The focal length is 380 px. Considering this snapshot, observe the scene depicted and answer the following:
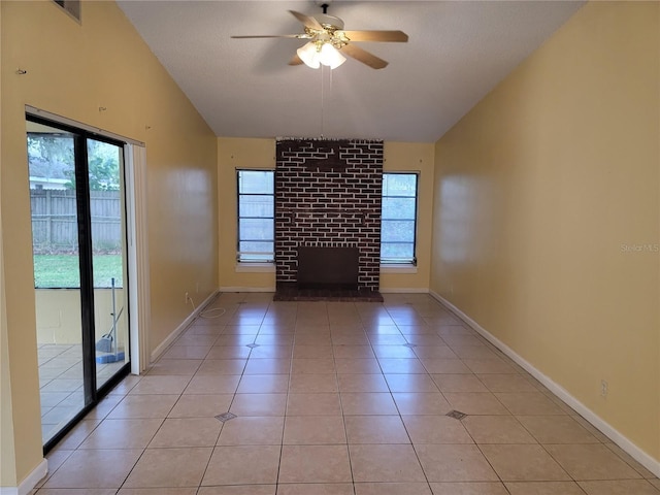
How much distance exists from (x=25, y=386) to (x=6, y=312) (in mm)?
379

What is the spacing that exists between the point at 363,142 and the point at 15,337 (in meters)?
5.08

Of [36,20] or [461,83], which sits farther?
[461,83]

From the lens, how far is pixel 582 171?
2.50 m

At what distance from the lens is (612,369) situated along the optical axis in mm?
2221

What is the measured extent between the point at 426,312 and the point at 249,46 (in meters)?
3.71

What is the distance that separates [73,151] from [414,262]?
5.00 m

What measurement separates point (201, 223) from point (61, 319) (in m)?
2.58

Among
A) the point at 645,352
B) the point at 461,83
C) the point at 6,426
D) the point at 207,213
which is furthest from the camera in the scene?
the point at 207,213

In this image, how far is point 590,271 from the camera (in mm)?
2412

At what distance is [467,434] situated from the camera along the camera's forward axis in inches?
89.0

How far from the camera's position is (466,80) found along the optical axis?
373 cm

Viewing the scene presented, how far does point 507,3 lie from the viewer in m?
2.56

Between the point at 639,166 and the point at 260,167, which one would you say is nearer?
the point at 639,166

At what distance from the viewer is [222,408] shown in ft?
8.29

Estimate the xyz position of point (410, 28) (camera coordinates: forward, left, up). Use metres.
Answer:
(2.90, -0.62, 1.69)

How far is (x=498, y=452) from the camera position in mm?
2102

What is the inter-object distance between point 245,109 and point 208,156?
1025mm

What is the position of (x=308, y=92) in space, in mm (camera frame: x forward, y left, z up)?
(4117, 231, 1694)

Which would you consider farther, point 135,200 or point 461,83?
point 461,83

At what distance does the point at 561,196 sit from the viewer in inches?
107

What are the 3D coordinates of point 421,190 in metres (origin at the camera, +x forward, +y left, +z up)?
(6.12, -1.48, 0.93)

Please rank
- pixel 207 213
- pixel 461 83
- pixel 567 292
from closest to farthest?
pixel 567 292 < pixel 461 83 < pixel 207 213
